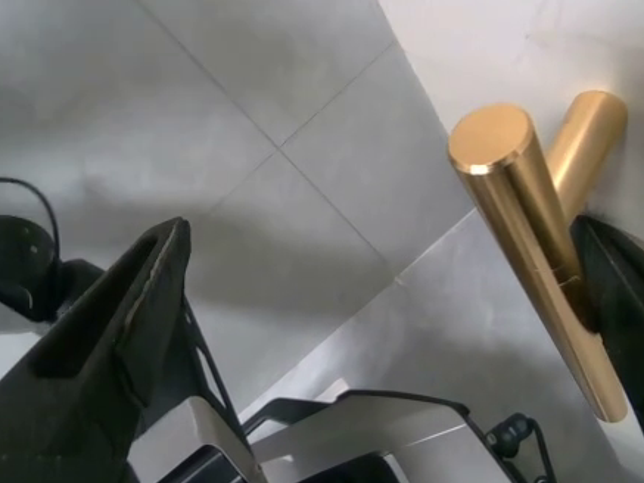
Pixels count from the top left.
<question>What's the length of the vector from the surface at [386, 426] to the surface at [385, 463], in metres?</question>
<answer>~0.051 m</answer>
<question>what depth is the surface at [311, 452] at
(in metres)</question>
<answer>~0.713 m</answer>
<question>So how far away from us is the surface at [385, 463] in this picture, in metres?</question>
<answer>~0.693 m</answer>
<question>The surface at [386, 426] is how far from the camera, in metres?</question>
<answer>~0.716 m</answer>
<question>In this picture, how far from the camera is the surface at [369, 401], in metres?</question>
<answer>~0.745 m</answer>
<question>Q: distance between the surface at [369, 401] and the surface at [408, 413], in metres?</question>
<answer>~0.064 m</answer>
<question>Tell me the distance from the viewpoint to the surface at [408, 413]. (in metres)</question>
<answer>~0.718 m</answer>
